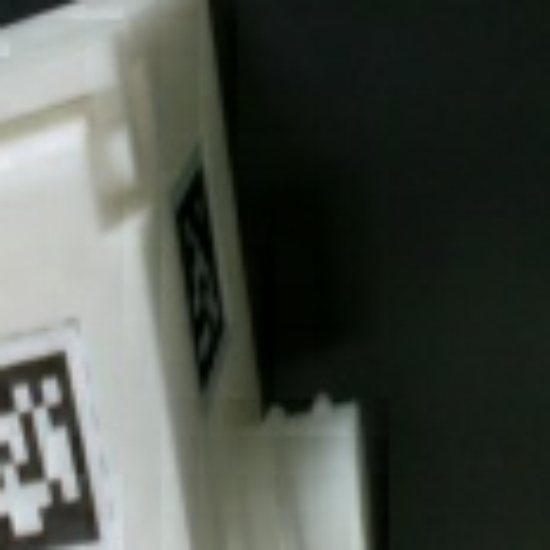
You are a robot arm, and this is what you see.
Query: is the spot at (21, 177) more distant from the lens than the spot at (514, 149)
Return a boolean.
Result: False
Query: Compute the depth of the round white peg at (324, 504) in camera coordinates. (Unit: cm) No need to be exact. Write numbers in words.
Result: Fourteen centimetres
Query: distance from camera to the spot at (144, 82), in cm? No need to be exact. Write numbers in words.
Result: Twelve centimetres
Query: Using depth, how far is the round white peg at (324, 504) from the spot at (514, 357), in cm? No need to be exact. Write numbers in words.
Result: Six centimetres
Query: Where along the depth axis is the spot at (519, 7), counting from the camera, in cm? No need to be exact. Write numbers in words.
Result: Sixteen centimetres
Query: What's the distance to the spot at (120, 533) from the camera position, in cm? No need to be exact. Write numbers in words.
Result: Twelve centimetres
Query: I want to know how far the spot at (514, 357) is from the camera. (Unit: cm) No need to be exact. Write numbers in words.
Result: Seventeen centimetres
Query: Between the spot at (514, 149) and the spot at (144, 82), what's the distance, in cm? No need to be exact. Write numbers in words.
Result: Eight centimetres
